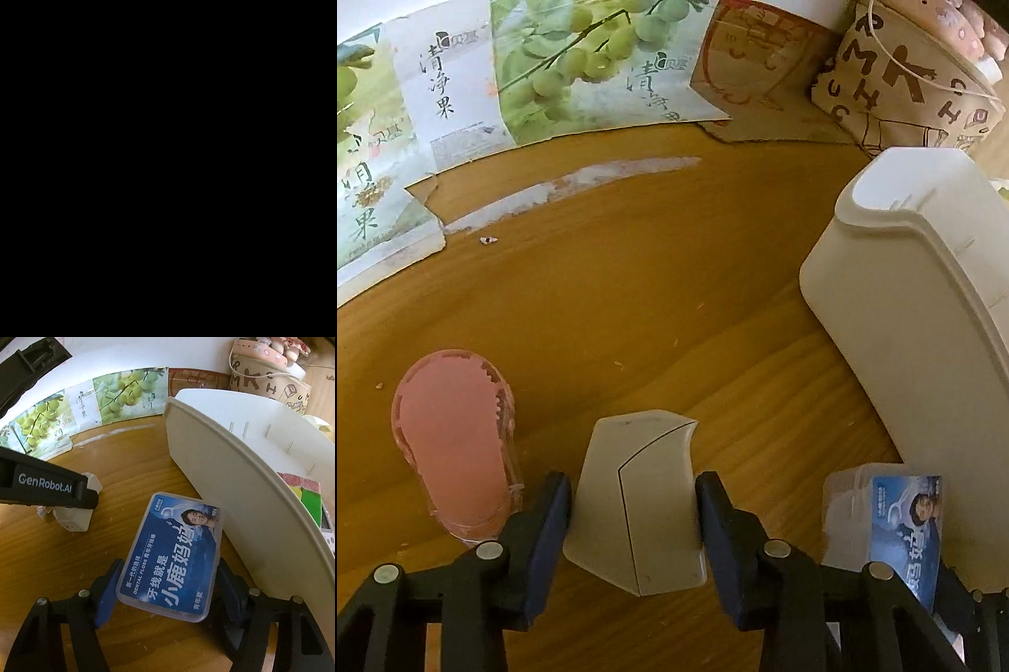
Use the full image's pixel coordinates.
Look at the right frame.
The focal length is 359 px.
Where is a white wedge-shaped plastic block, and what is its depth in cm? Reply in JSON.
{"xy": [639, 501], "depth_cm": 10.5}
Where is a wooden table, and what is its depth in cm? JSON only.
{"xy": [629, 303], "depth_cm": 15.2}
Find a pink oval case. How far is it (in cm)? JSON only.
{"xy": [456, 443], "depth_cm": 11.1}
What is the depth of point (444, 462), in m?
0.109
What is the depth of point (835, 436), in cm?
14.7
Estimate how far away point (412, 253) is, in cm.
14.5
